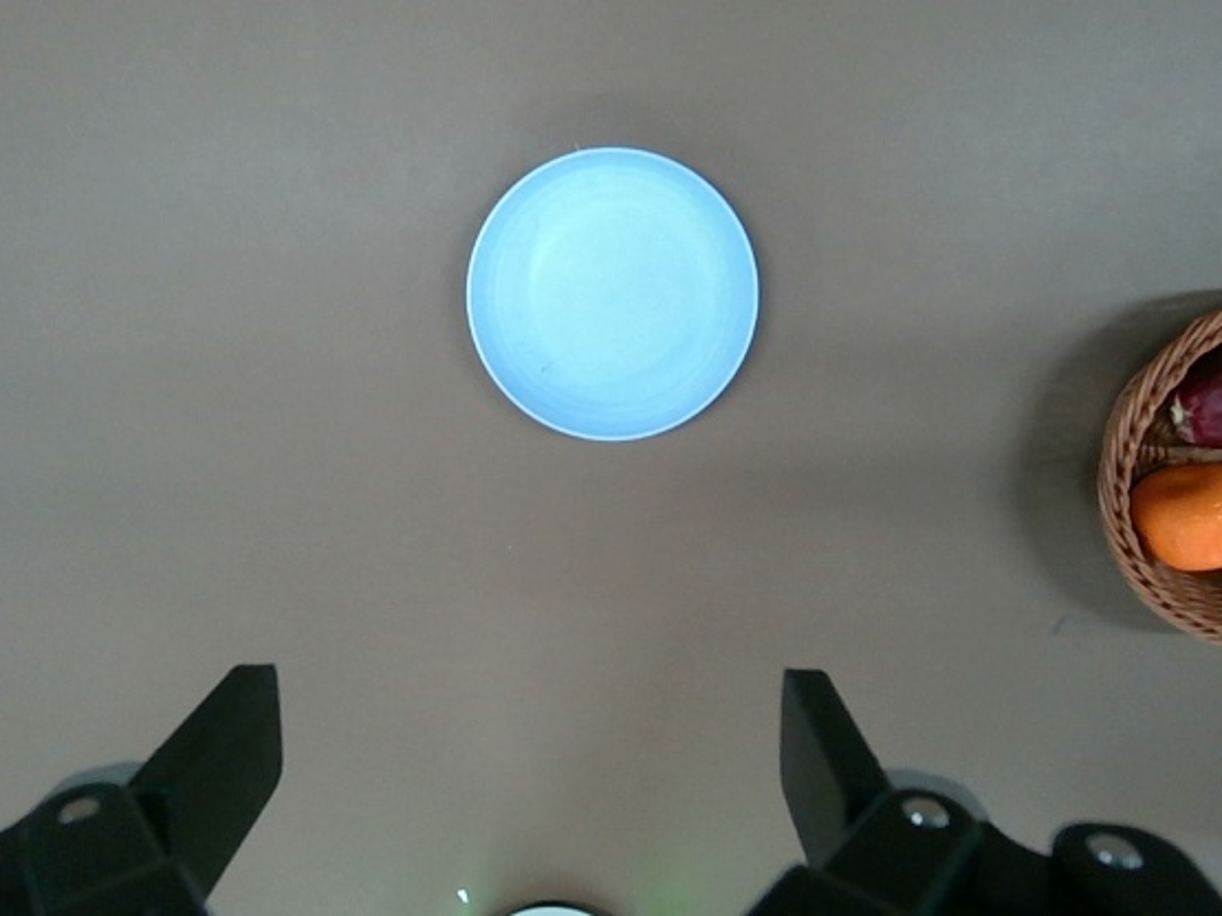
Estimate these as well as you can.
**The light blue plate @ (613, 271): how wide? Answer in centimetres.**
19.9

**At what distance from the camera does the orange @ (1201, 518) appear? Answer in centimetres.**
53.8

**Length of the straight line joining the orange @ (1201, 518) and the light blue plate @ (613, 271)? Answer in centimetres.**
41.1

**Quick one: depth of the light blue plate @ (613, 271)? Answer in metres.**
0.597

